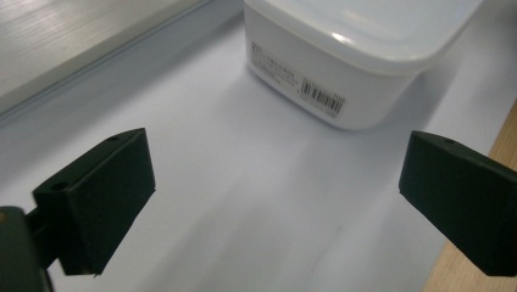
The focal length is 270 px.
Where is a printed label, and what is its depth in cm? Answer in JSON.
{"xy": [322, 99], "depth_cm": 15.4}
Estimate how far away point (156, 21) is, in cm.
20.2
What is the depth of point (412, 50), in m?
0.113
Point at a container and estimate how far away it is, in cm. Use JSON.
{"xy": [338, 51], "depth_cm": 12.0}
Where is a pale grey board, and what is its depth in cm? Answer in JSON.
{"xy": [60, 33], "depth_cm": 18.4}
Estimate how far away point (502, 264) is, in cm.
6.4
